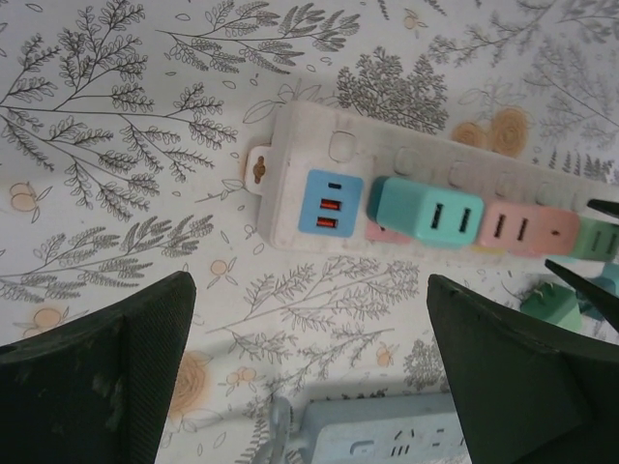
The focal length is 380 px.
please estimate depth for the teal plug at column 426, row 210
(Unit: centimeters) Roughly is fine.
Around 17 cm.
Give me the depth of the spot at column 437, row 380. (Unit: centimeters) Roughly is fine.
It's roughly 32 cm from the lens.
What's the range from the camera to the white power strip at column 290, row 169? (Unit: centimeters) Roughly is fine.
Its depth is about 19 cm.
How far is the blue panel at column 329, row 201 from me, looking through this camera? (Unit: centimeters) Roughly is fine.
Depth: 21 cm.
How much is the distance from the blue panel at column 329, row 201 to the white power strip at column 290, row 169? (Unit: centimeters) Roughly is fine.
Looks like 3 cm.
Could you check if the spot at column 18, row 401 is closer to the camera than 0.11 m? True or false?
True
